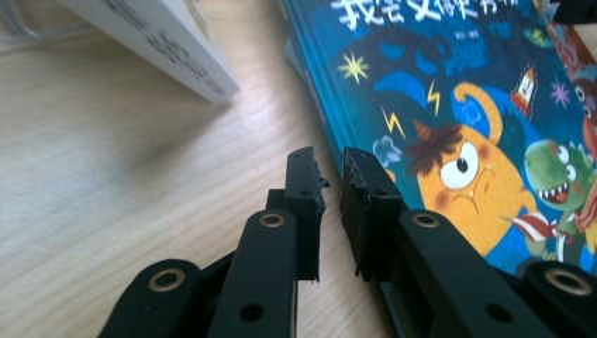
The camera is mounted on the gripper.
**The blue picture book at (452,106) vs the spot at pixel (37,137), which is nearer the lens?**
The spot at pixel (37,137) is closer to the camera.

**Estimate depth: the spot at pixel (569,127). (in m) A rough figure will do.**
It's 0.22 m away.

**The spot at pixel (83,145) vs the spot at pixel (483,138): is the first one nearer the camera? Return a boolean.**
true

